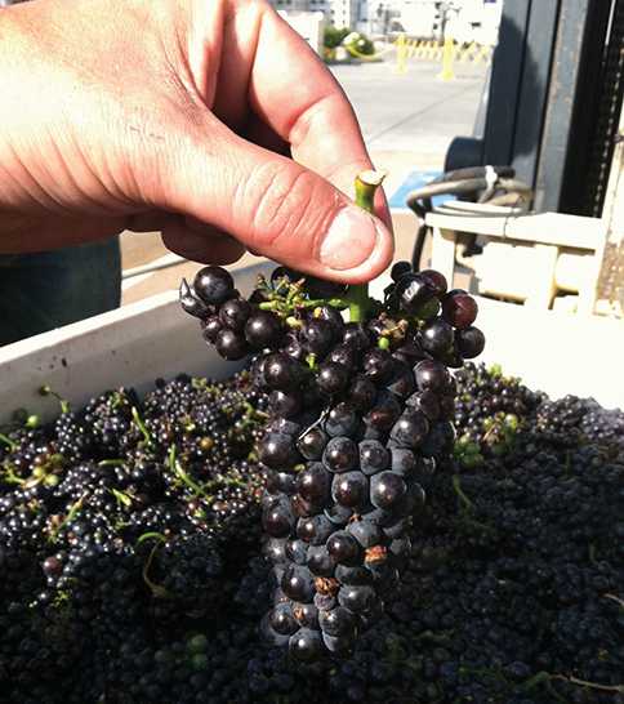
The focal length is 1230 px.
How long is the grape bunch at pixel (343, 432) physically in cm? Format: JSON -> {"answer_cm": 12.7}
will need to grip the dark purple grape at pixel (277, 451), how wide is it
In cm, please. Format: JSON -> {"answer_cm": 1.2}
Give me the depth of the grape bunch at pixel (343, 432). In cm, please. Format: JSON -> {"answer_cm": 32.8}
